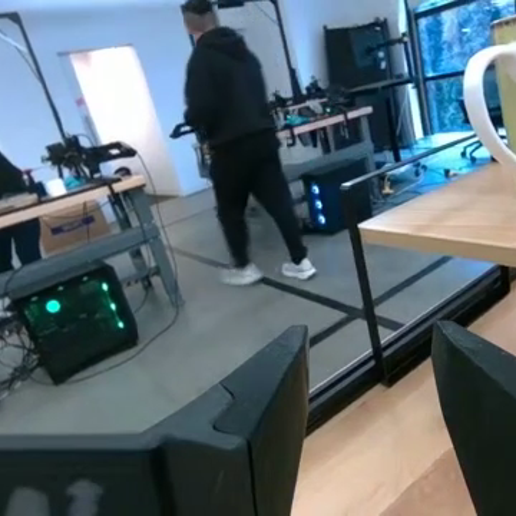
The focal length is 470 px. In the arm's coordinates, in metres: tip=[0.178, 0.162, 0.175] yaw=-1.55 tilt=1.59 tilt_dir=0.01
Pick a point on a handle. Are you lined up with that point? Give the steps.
Handle: pixel (510, 55)
Spot straight below the gripper: below the picture
Gap right in the picture ≈ 0.114 m
Gap up in the picture ≈ 0.202 m
Picture right, in the arm's axes = (cos(yaw), sin(yaw)) = (cos(-1.55), sin(-1.55)) = (0.021, -1.000)
Picture up, in the arm's axes = (-sin(yaw), cos(yaw)) = (1.000, 0.021)
Move = gap right × picture right + gap up × picture up = 0.114 × (0.021, -1.000) + 0.202 × (1.000, 0.021) = (0.204, -0.110) m
New position = tip + move = (0.178, 0.162) + (0.204, -0.110) = (0.382, 0.052) m
Length of the move = √(0.204² + (-0.110)²) = 0.232 m
Lined up (within 0.02 m)? 0.232 ≥ 0.02, so no
